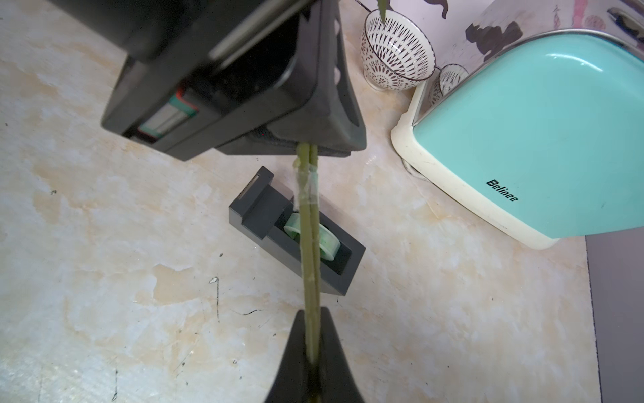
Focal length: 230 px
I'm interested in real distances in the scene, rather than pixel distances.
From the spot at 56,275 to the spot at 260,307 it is 15.5 cm.
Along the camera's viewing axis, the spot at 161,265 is 19.3 cm out.
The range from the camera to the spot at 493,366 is 27.2 cm.
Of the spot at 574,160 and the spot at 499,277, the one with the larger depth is the spot at 499,277.
